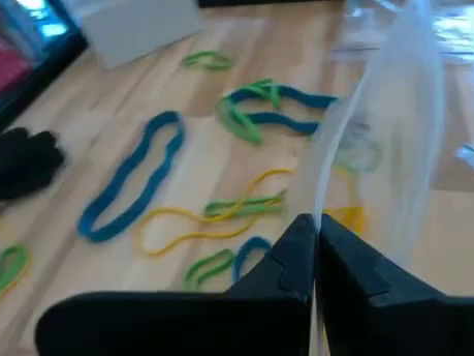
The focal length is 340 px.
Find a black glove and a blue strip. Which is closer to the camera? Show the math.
Black glove: at (8, 170), depth ~ 32.4 cm
Blue strip: at (167, 118), depth ~ 37.8 cm
Comparison: 32.4 < 37.8
Closer to the camera: black glove
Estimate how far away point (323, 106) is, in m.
0.36
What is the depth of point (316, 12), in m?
0.50
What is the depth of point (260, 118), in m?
0.36
